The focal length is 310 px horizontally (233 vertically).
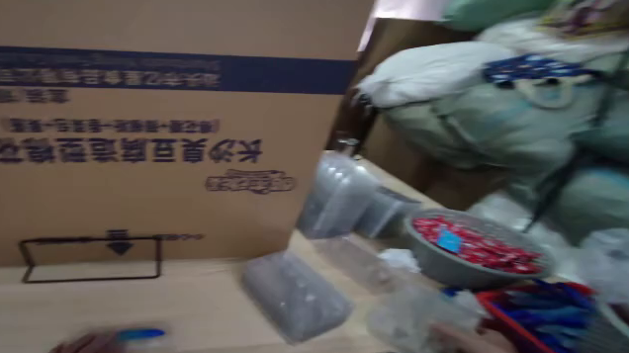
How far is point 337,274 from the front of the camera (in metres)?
0.693

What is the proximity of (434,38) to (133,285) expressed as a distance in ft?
5.104

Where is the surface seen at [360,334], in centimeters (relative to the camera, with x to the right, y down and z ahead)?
(6.0, 32.4, 54.9)

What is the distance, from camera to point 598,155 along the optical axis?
3.379 feet

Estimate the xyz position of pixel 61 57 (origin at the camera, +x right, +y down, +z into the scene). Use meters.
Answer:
(-0.265, -0.174, 0.268)

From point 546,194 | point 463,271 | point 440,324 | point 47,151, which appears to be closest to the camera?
point 47,151

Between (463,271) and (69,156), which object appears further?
(463,271)

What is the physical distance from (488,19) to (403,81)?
33.6 centimetres

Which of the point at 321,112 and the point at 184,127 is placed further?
the point at 321,112

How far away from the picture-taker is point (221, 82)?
1.203 ft

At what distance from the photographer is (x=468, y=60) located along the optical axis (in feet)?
4.067

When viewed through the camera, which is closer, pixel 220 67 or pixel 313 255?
pixel 220 67

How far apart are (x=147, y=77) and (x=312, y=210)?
51.3 centimetres

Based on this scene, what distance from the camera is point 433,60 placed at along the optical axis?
1305 mm

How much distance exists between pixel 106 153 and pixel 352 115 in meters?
1.346

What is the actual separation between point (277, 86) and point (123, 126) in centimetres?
20.9

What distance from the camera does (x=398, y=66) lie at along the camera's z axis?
1.396m

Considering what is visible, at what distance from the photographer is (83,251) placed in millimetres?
461

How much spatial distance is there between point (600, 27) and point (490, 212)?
73.8 centimetres

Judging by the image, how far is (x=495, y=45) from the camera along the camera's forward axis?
1.274 metres

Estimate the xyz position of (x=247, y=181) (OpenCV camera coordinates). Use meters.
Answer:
(-0.105, 0.011, 0.490)

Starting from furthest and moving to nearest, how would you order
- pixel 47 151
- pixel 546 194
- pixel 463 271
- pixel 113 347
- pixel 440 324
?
pixel 546 194 → pixel 463 271 → pixel 440 324 → pixel 113 347 → pixel 47 151

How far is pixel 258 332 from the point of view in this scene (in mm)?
487
